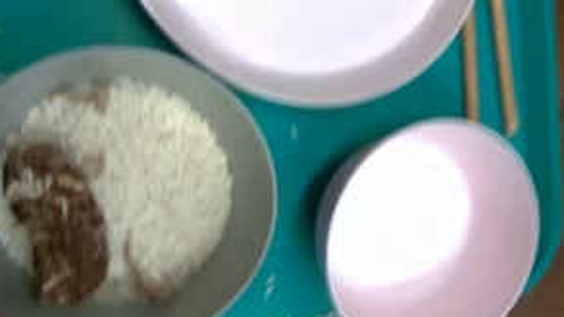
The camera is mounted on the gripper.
Comparing the teal tray seen at column 291, row 262 and the rice bowl seen at column 106, row 196, the smaller distance from the camera belongs to the rice bowl.
The teal tray seen at column 291, row 262 and the rice bowl seen at column 106, row 196 are 96 millimetres apart.
When the spot at column 555, row 314 and the spot at column 516, row 279 are compared by camera distance, the farther is the spot at column 555, row 314.
